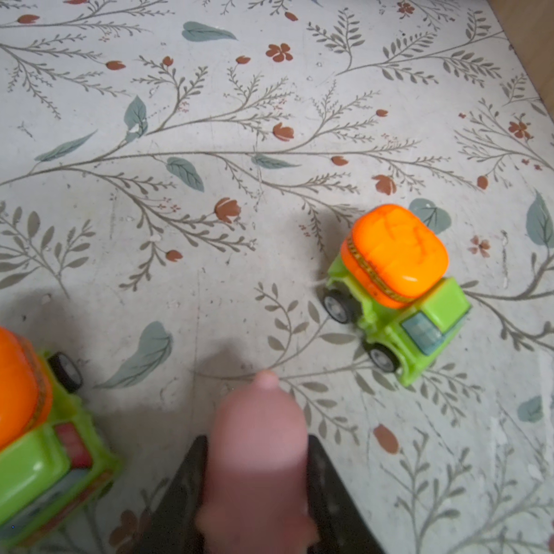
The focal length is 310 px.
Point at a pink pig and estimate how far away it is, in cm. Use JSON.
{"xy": [253, 518], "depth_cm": 7.4}
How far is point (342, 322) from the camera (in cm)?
11.7
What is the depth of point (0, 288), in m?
0.114
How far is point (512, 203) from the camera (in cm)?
15.3
